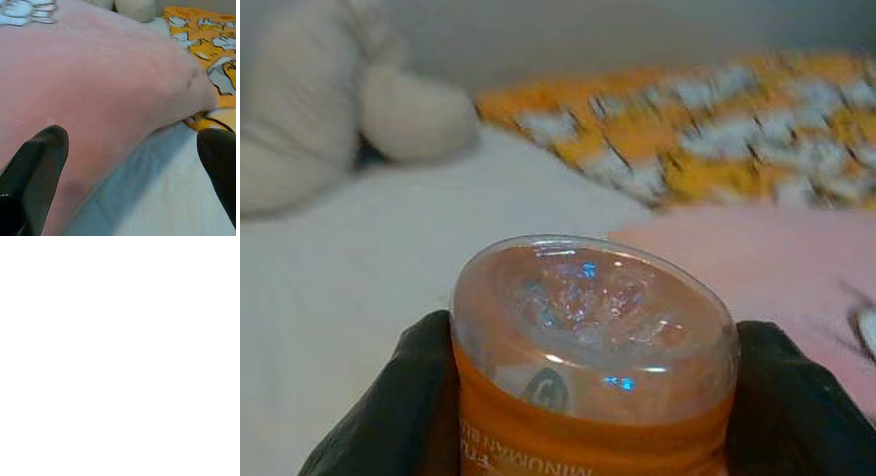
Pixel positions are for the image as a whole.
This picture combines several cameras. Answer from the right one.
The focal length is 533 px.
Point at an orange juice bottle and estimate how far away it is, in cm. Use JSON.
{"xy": [583, 411], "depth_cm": 6.9}
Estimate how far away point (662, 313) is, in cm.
9.3
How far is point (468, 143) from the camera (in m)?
0.891
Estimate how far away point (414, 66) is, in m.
0.885
